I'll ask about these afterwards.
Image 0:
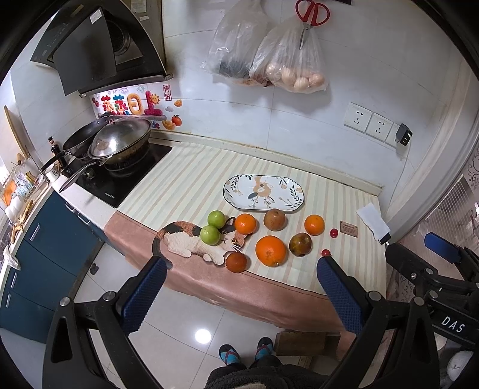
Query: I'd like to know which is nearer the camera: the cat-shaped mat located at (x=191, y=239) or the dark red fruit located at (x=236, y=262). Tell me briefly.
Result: The dark red fruit is closest.
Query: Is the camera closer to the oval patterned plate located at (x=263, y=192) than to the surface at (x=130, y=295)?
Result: nope
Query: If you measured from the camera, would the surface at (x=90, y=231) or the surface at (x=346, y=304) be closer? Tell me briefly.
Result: The surface at (x=346, y=304) is closer to the camera.
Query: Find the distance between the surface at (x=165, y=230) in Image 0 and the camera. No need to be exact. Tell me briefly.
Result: About 542 mm from the camera.
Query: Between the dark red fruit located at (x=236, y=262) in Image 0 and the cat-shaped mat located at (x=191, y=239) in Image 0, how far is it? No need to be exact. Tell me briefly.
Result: 165 mm
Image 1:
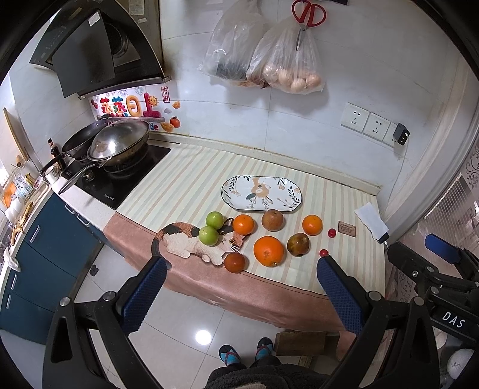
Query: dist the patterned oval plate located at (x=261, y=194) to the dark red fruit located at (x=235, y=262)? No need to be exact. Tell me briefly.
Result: My estimate is 284 mm.
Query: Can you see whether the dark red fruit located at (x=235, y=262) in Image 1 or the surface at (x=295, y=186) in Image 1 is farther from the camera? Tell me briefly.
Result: The surface at (x=295, y=186) in Image 1.
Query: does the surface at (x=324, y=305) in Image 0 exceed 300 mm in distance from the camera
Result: yep
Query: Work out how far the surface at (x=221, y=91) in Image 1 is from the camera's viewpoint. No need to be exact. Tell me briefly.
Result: About 606 mm.
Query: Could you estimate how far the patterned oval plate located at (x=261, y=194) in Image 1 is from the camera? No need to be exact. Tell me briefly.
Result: I'd say 645 mm.
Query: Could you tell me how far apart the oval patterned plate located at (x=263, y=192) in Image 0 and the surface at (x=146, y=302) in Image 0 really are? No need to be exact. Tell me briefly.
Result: The distance is about 585 mm.
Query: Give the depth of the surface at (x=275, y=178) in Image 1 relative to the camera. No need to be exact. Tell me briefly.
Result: About 671 mm from the camera.
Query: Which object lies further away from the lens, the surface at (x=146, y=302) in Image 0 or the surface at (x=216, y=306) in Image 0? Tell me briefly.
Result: The surface at (x=216, y=306) in Image 0 is more distant.
